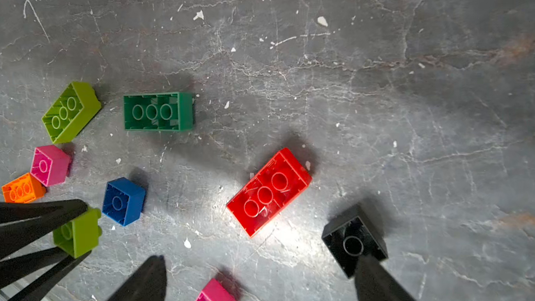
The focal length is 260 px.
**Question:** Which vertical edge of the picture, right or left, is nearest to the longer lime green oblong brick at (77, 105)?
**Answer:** Left.

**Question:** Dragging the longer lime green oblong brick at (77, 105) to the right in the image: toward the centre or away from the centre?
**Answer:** Toward the centre.

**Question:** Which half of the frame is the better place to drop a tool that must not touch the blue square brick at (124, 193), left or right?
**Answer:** Right.

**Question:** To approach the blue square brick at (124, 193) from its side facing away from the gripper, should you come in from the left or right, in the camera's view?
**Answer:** Left.

